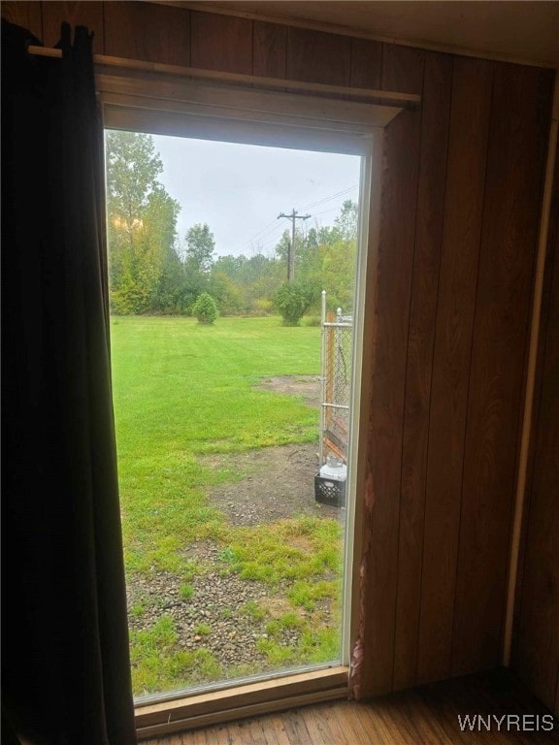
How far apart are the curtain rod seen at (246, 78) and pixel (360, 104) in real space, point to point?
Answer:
Approx. 1.3 ft.
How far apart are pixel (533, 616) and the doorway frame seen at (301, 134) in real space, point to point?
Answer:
Approx. 6.6 ft.
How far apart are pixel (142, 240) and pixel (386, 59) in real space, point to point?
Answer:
Approx. 3.3 ft.
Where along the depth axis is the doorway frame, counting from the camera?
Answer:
Approx. 5.9 ft.
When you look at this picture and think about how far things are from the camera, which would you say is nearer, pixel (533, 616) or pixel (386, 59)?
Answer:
Pixel (386, 59).
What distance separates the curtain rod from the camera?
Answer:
Approx. 5.5 ft.
